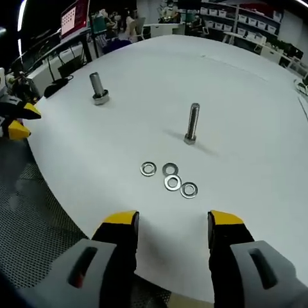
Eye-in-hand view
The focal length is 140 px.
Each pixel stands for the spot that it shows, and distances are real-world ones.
The spot at (99, 48) and the spot at (146, 47) are 80.3 in apart.
The depth of the spot at (146, 47) exceeds that of the spot at (197, 140) by 12.9 in.
The spot at (197, 140) lies at a distance from the spot at (221, 113) of about 3.3 in.
In camera coordinates, the spot at (221, 113) has a depth of 8.4 in.
The distance between the lens and the spot at (99, 48) is 67.9 in.
